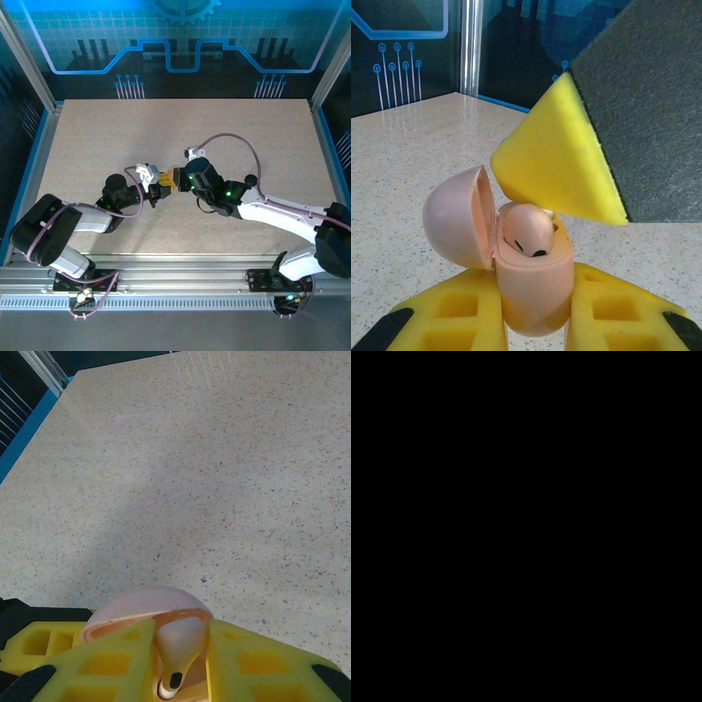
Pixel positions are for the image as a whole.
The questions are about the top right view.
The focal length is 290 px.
The breadth of the earbud at pixel (527, 230) is about 1.3 centimetres.
Measured point to point, the pink charging case at pixel (533, 286) and the earbud at pixel (527, 230) are 1.3 centimetres apart.
